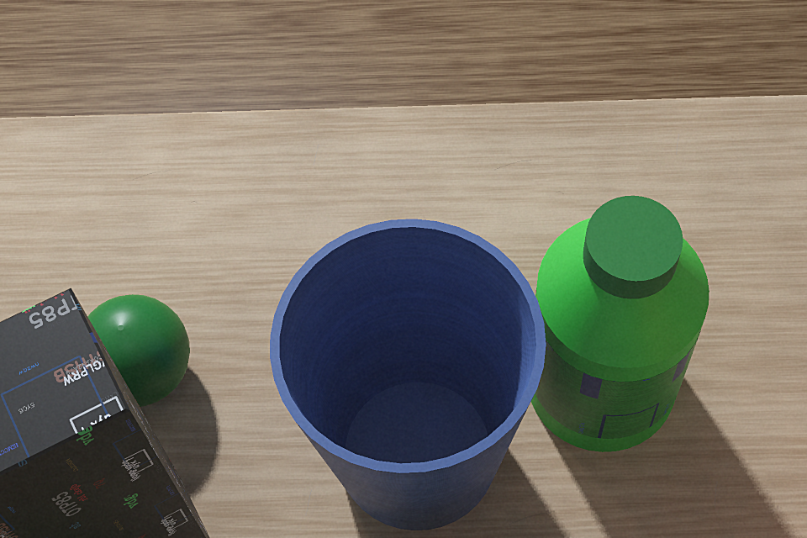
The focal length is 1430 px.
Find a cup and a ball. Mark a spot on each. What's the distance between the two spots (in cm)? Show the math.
Cup: at (409, 365), depth: about 53.9 cm
Ball: at (144, 344), depth: about 52.2 cm
Gap across the image: about 9.8 cm
Depth gap = 53.9 - 52.2 = 1.7 cm
Distance = sqrt(gap across the image^2 + depth gap^2) = sqrt(9.8^2 + 1.7^2) = 9.9 cm
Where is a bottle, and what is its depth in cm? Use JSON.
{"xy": [617, 324], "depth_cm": 45.6}
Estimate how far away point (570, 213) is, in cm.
58.4
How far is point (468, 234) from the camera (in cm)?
46.1
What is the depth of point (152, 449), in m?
0.399
